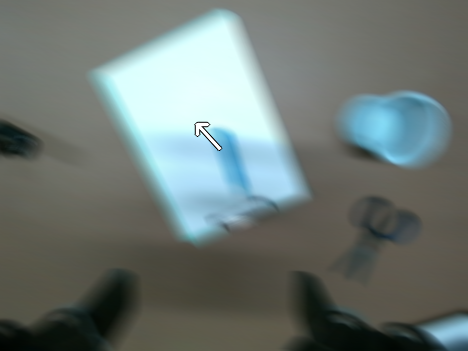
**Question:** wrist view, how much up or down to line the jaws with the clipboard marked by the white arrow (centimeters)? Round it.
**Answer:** About 11 centimeters up.

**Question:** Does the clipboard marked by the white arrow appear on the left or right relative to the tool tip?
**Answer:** Left, judging by the image.

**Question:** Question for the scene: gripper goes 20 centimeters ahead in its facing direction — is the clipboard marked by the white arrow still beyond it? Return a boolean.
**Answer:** true

